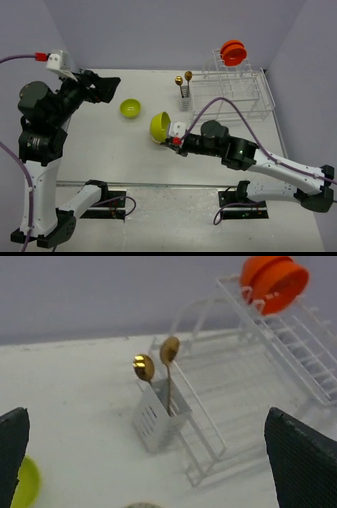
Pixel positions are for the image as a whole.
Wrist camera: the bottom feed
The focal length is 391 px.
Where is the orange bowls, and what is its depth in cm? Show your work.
Pixel: (274, 283)
Edges: (261, 299), (302, 267)
Size in pixels = √((302 − 261)² + (299 − 267)²) = 52 px
Actual size ≈ 8.8 cm
Distance = focal length × actual size ÷ size in pixels = 391 × 8.8 ÷ 52 = 66.2 cm
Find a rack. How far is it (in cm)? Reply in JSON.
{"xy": [277, 379], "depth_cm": 98.4}
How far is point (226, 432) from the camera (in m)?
0.817
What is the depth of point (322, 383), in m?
1.013
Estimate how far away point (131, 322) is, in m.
0.925
